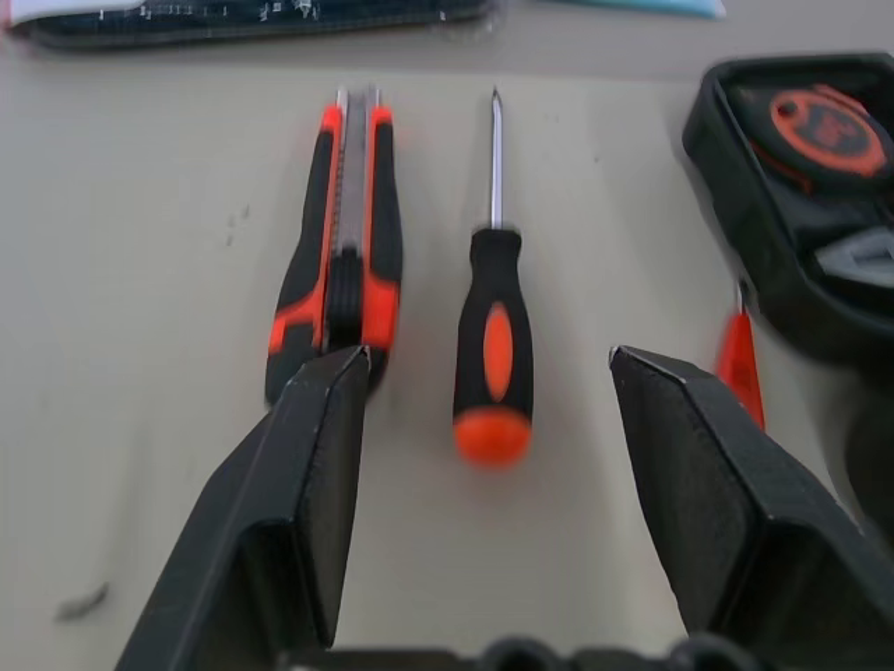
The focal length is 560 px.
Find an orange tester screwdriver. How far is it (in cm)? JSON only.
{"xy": [340, 297], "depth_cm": 16.9}
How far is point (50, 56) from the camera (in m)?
0.255
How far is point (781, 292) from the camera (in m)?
0.187
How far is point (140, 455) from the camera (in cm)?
15.7
